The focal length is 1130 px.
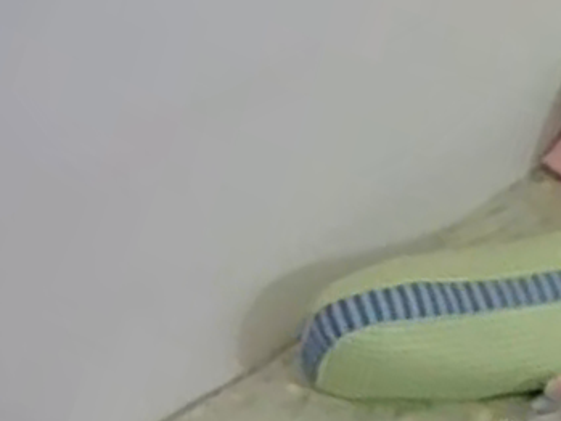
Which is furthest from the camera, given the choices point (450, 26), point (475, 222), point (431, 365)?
point (475, 222)

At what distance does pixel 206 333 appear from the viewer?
1.310 meters

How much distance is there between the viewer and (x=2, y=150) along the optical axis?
40.84 inches

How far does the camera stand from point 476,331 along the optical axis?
1.258 metres

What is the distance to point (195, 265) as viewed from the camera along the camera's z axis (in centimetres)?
128.7

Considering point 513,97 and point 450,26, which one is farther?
point 513,97

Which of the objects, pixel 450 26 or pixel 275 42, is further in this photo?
pixel 450 26

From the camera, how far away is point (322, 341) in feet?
4.084

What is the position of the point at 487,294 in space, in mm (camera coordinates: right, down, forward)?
(235, 96, 1278)

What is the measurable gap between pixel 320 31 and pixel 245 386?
0.430 metres

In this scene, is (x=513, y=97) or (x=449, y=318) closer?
(x=449, y=318)

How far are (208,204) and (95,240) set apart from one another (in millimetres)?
163

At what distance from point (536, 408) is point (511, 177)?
19.68 inches

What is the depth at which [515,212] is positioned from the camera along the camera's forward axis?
1.642 m

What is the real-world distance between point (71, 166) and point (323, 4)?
367mm

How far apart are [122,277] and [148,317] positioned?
66mm

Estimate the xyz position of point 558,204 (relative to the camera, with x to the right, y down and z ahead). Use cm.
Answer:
(41.6, -0.8, 168.0)

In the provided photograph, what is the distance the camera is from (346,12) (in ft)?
4.333

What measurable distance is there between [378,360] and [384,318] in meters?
0.046

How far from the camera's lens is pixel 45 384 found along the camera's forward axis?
1.180m

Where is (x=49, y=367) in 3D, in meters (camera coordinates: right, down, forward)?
(-0.240, 0.162, 1.177)

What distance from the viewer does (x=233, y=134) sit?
128.7 cm

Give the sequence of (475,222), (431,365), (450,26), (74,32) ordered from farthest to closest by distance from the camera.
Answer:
(475,222) → (450,26) → (431,365) → (74,32)
